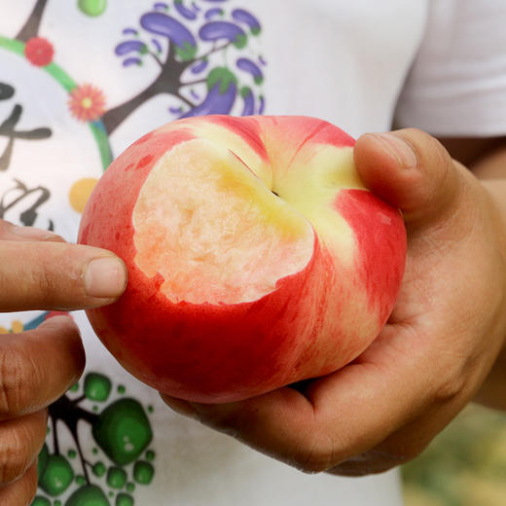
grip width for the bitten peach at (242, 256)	8.2 cm
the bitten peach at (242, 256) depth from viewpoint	22.6 cm
